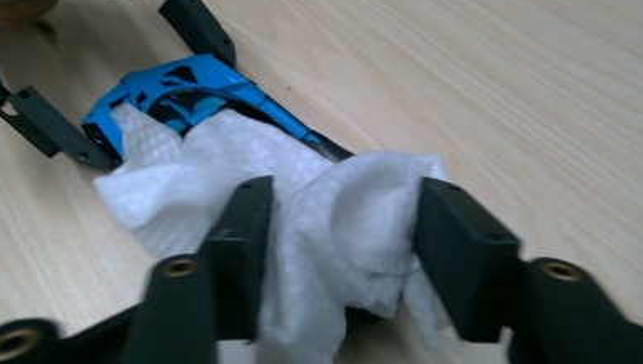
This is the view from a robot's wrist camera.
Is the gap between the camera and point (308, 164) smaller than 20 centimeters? Yes
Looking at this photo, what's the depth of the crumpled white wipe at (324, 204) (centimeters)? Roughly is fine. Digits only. 8
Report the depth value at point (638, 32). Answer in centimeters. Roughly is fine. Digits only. 24
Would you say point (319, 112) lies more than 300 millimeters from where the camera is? No
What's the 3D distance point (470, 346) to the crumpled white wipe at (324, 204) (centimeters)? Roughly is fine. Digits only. 8
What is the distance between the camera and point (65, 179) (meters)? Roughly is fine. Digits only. 0.15
